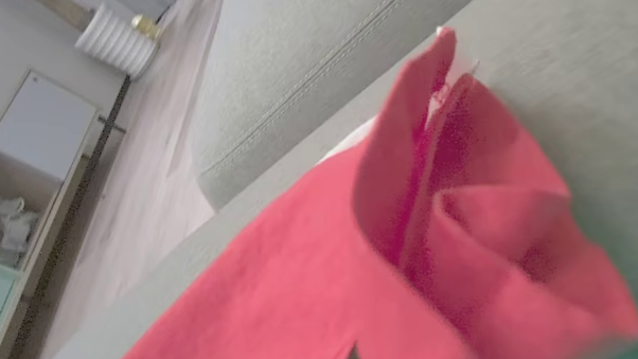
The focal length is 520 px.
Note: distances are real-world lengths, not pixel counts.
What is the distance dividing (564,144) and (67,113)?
292.1 centimetres

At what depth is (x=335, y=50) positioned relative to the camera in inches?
17.03

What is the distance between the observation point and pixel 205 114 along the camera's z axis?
1.856ft

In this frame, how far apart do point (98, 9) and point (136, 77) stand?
0.487 m

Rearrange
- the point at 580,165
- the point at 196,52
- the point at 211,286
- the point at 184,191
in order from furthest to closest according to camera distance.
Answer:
the point at 196,52
the point at 184,191
the point at 211,286
the point at 580,165

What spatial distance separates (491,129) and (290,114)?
1.130 feet

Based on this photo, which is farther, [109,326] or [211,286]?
[109,326]

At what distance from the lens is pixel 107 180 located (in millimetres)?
2728

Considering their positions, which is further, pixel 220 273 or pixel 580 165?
pixel 220 273

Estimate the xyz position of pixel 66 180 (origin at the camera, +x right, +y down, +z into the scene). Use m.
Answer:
(-1.109, 0.015, 2.586)

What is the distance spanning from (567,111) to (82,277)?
2340mm

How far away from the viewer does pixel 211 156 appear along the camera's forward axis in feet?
1.772

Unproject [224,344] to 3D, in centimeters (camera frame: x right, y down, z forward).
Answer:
(-2.8, 5.0, 16.3)

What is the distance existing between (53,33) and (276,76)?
133.33 inches

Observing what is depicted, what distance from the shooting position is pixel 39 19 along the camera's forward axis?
3.421 meters

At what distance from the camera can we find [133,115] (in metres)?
3.038

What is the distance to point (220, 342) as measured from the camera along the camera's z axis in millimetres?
164

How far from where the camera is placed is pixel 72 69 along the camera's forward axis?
132.90 inches

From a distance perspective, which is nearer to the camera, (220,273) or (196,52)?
(220,273)

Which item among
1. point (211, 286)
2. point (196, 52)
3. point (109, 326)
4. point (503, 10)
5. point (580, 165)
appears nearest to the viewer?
point (580, 165)

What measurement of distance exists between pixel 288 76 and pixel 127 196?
195.9 centimetres

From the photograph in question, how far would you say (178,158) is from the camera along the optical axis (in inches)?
76.83

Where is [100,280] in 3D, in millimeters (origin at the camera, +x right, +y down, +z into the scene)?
(-768, 366, 2013)
